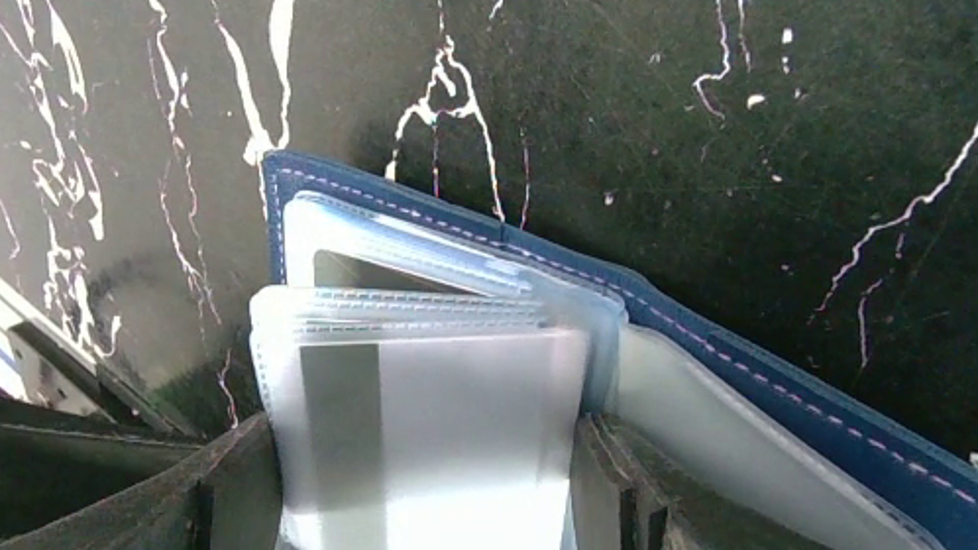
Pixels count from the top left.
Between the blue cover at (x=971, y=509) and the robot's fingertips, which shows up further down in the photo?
the blue cover at (x=971, y=509)

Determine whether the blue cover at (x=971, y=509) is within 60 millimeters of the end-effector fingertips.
nope

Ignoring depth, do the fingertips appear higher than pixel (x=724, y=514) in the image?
yep

